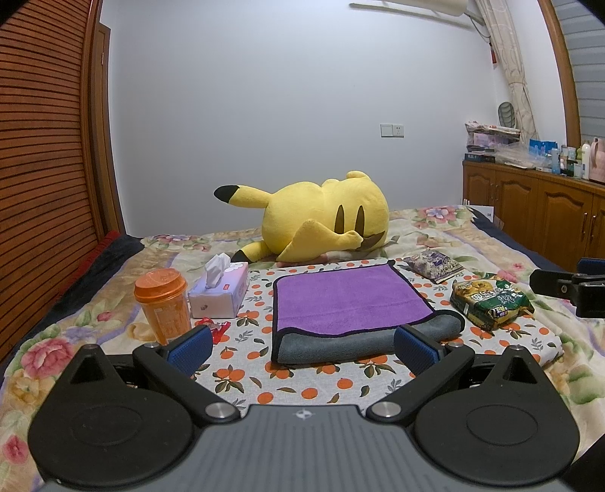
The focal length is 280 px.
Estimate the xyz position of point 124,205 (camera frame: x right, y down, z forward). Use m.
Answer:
(-1.332, -0.416, 1.733)

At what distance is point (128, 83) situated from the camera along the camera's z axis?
1414 millimetres

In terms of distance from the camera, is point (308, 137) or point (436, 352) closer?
point (436, 352)

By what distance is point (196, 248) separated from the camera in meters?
0.964

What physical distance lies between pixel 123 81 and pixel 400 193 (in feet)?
7.259

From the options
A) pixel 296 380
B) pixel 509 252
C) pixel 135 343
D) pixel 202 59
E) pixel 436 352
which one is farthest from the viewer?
pixel 202 59

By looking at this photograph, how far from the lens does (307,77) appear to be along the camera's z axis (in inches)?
61.44

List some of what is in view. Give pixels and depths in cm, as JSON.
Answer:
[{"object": "orange-print cloth", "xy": [321, 382], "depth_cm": 34.9}, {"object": "bed", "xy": [76, 314], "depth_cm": 47.9}]

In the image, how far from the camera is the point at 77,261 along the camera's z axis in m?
0.680

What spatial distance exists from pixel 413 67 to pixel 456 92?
0.393 m

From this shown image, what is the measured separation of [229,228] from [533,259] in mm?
1745

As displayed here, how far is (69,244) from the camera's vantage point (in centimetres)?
64.4

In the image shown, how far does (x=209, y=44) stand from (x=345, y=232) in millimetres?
1701

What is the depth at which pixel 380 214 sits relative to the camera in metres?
0.795

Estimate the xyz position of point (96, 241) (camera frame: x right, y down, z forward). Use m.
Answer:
(-0.737, -0.073, 0.793)

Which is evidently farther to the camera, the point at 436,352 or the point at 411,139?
the point at 411,139

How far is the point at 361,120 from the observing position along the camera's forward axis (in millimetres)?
1688

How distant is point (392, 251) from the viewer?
0.845 m
